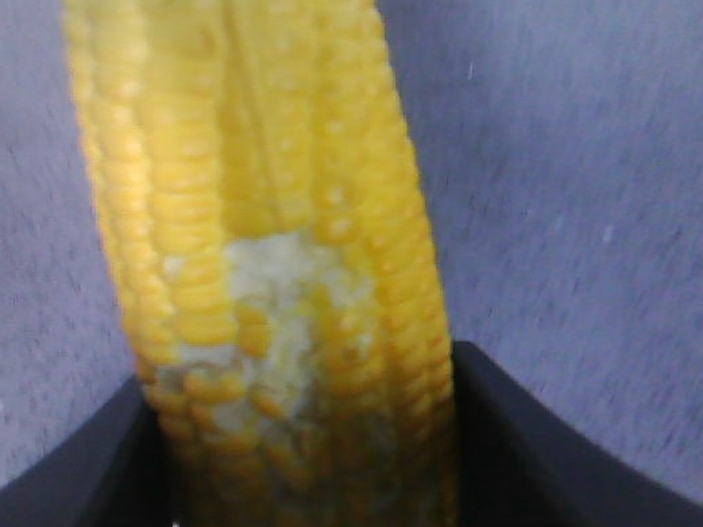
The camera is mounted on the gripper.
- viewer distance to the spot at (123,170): 8cm
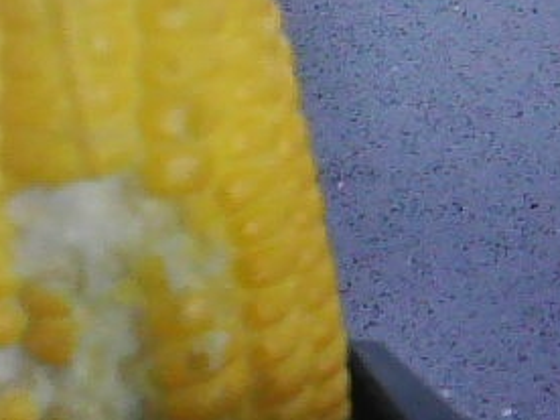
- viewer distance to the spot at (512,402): 42cm
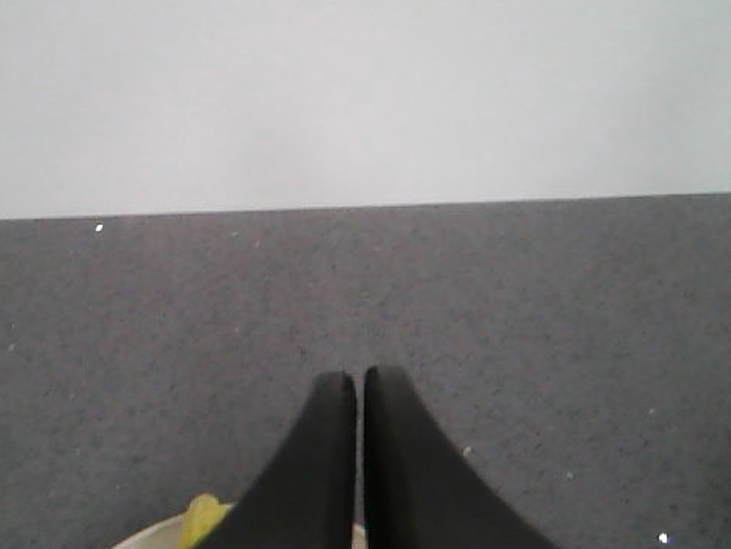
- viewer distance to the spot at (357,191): 64cm
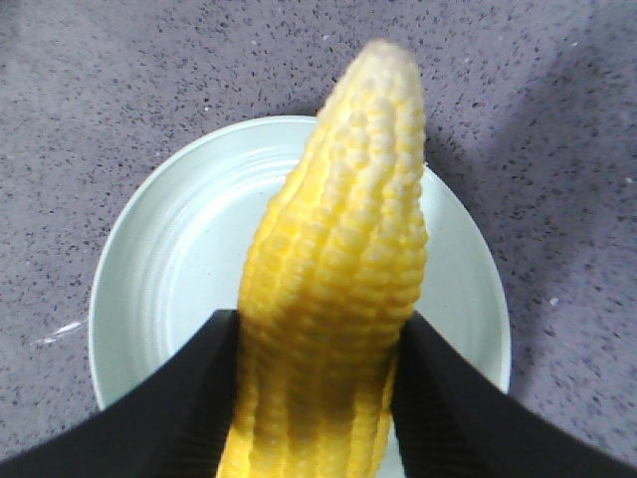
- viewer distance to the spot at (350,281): 10cm
